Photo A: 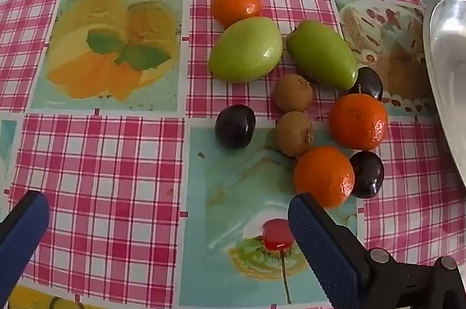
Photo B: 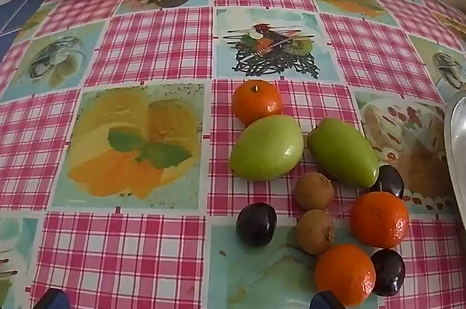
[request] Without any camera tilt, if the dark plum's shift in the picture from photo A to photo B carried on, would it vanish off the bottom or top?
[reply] Bottom.
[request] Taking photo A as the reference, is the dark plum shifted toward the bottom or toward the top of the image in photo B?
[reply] Toward the bottom.
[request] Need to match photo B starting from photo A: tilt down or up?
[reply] Up.
